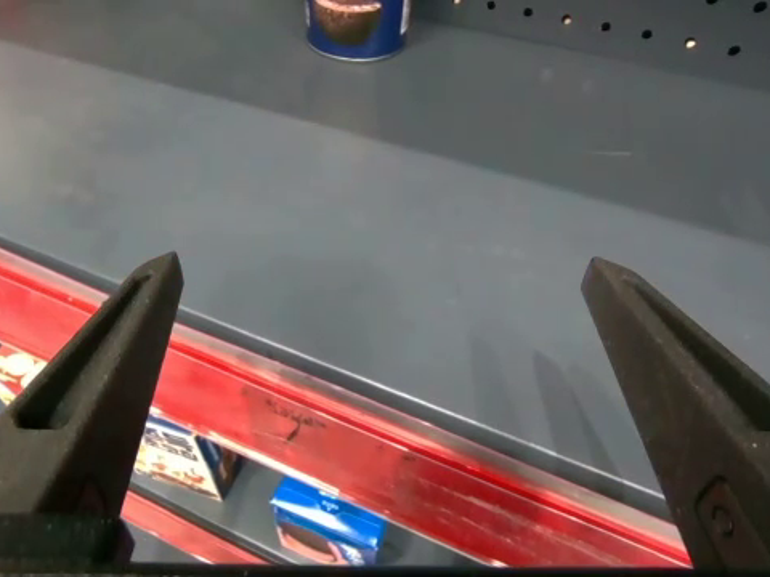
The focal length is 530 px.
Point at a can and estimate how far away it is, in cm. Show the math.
Pixel: (356, 26)
Edges: (308, 30), (406, 30)
Span in the image = 406 - 308 = 98 px
Real span ≈ 5.8 cm
Depth = focal length × real span / span in the image = 530 × 5.8 / 98 = 31.4 cm
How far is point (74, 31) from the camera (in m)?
0.31
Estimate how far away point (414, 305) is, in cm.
18.9
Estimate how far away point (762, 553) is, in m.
0.07
